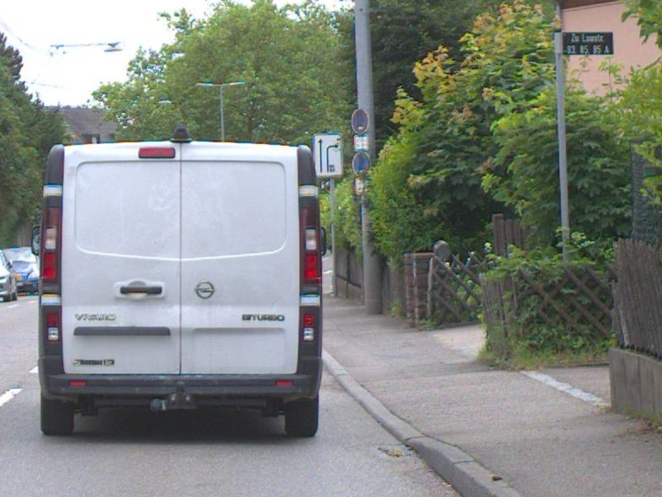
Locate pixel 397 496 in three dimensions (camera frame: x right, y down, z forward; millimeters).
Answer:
(346, 1278, 15223)

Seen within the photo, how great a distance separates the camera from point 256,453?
17.9 m

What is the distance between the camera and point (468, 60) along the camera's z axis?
136 ft

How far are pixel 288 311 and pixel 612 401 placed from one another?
11.5 ft

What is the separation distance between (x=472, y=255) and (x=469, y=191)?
3574 mm

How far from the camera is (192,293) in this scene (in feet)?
59.4

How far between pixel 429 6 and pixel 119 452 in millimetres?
28115

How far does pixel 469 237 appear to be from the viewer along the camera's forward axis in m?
40.6

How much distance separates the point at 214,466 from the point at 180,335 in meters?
1.44

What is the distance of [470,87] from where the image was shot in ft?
134

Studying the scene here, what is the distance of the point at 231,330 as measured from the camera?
59.4 ft

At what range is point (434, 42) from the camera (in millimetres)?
45374

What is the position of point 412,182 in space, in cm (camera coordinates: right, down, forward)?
(115, -93, 4129)

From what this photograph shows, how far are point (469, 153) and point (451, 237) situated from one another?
118cm

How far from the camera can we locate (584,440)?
17365 millimetres

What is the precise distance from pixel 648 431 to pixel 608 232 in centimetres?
930

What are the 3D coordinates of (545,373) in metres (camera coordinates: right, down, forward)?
(1.83, 1.06, 24.99)

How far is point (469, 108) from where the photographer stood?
134 feet
